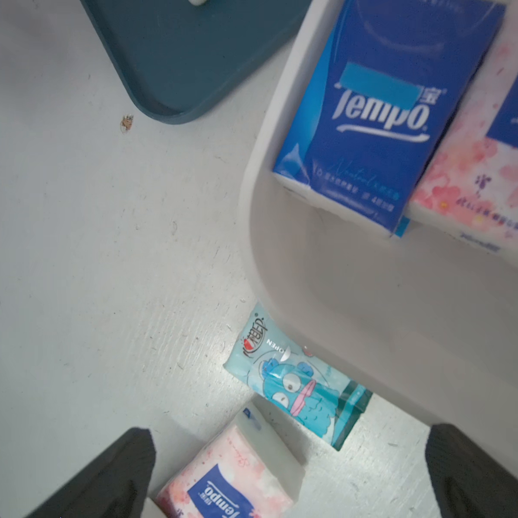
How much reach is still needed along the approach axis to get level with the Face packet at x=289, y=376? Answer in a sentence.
Along where the gripper points, the separation between its tips and the Face packet at x=289, y=376 is 2.2 in.

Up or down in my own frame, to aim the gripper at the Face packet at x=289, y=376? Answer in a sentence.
To aim directly at the Face packet at x=289, y=376, the end effector must shift, in its own frame, down.

